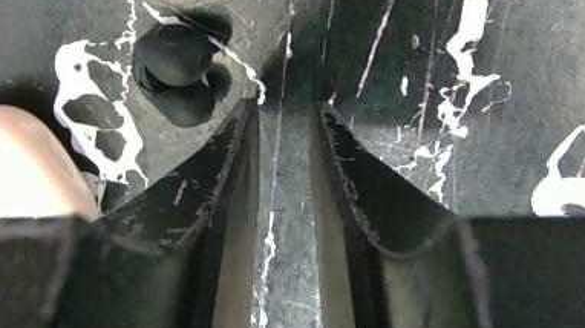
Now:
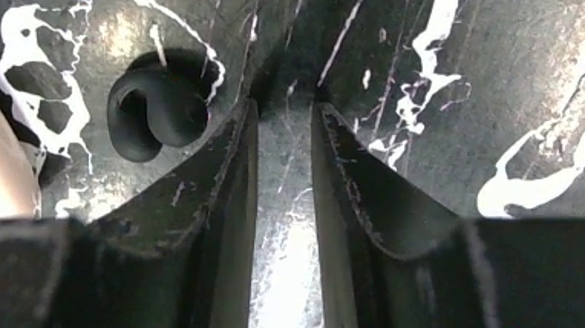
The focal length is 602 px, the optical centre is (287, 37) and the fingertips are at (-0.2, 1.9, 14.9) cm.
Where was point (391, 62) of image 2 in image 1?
[427, 67]
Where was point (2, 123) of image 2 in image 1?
[63, 154]
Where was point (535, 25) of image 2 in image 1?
[569, 17]
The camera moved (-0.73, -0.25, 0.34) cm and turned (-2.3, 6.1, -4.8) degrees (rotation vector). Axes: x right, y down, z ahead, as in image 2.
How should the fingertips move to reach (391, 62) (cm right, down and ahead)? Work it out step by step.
Same point in image 1: (427, 67)
Lens distortion: small
Without the rotation = (427, 67) rotated by (2.3, -6.1, 4.8) degrees = (359, 51)
Disparity in x = 359 - 391 = -32 px
Pixels from centre = 359 - 287 = 72 px
Depth = (focal length · move right - pixels from centre · move ahead) / disparity = (602 · (-0.73) - 72 · 0.34) / (-32) = (-439.46 - 24.48) / (-32) = -463.94 / (-32) = 14.5 cm
Right of the camera = (x - centre x) · depth / focal length = (391 - 287) · 14.5 / 602 = 2.5 cm
Down from the camera = (y - centre y) · depth / focal length = (62 - 37) · 14.5 / 602 = 0.6 cm
Offset = (right, down, depth) - fingertips = (2.5, 0.6, 14.5) - (-0.2, 1.9, 14.9) = (2.7, -1.3, -0.4) cm
Would closing now pinch that exact spot? maybe
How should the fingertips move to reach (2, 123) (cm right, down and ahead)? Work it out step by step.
Same point in image 1: (63, 154)
Lens distortion: small
Without the rotation = (63, 154) rotated by (2.3, -6.1, 4.8) degrees = (-20, 111)
Disparity in x = -20 - 2 = -22 px
Pixels from centre = -20 - 287 = -307 px
Depth = (focal length · move right - pixels from centre · move ahead) / disparity = (602 · (-0.73) - (-307) · 0.34) / (-22) = (-439.46 - (-104.38)) / (-22) = -335.08 / (-22) = 15.2 cm
Right of the camera = (x - centre x) · depth / focal length = (2 - 287) · 15.2 / 602 = -7.2 cm
Down from the camera = (y - centre y) · depth / focal length = (123 - 37) · 15.2 / 602 = 2.2 cm
Offset = (right, down, depth) - fingertips = (-7.2, 2.2, 15.2) - (-0.2, 1.9, 14.9) = (-7.0, 0.3, 0.3) cm
Would closing now pinch that exact spot? no
